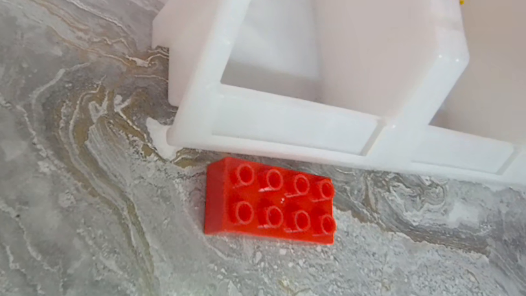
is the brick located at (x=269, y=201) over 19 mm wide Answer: Yes.
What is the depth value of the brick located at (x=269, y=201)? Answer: Looking through the camera, the brick located at (x=269, y=201) is about 207 mm away.
